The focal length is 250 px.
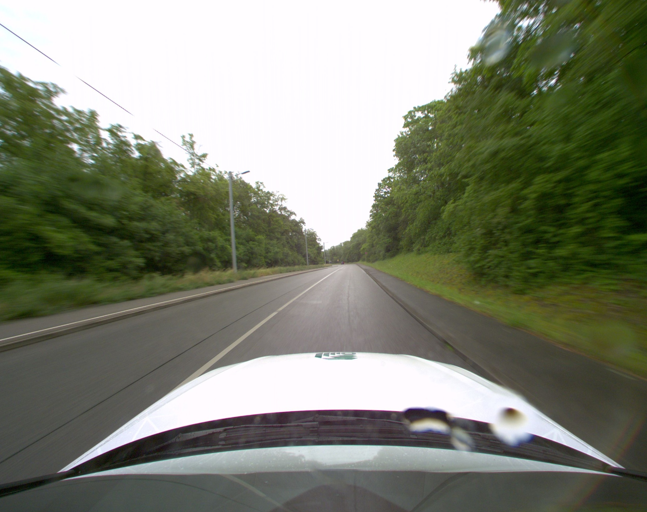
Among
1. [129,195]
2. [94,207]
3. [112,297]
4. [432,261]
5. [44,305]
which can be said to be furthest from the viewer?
[432,261]

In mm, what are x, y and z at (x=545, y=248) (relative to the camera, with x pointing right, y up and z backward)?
(6953, 236, -7591)

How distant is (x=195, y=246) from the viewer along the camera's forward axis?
20.2 metres

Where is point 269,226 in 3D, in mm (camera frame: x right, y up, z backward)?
(-11515, 6186, -54448)

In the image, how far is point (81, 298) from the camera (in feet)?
28.4

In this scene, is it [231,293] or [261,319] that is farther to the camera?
[231,293]

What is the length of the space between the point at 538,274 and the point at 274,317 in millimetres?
8160

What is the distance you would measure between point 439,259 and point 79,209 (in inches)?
788

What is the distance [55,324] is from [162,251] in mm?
10718

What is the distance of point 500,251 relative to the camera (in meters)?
8.54

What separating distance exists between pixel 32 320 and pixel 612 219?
1429 centimetres

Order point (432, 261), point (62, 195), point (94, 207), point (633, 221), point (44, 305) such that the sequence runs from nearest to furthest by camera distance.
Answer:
point (633, 221) < point (44, 305) < point (62, 195) < point (94, 207) < point (432, 261)

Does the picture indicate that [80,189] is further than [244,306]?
Yes

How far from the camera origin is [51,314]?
23.8 feet

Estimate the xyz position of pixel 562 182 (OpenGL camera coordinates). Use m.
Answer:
(6.73, 2.02, -6.83)

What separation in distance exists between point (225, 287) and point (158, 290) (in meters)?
3.42

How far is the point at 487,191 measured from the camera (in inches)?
341

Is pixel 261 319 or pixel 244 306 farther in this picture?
pixel 244 306

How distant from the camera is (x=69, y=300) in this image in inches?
313

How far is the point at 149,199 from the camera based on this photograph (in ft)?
49.1

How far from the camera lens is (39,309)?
7.11 meters

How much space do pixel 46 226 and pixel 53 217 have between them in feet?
2.83

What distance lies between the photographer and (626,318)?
14.7 ft
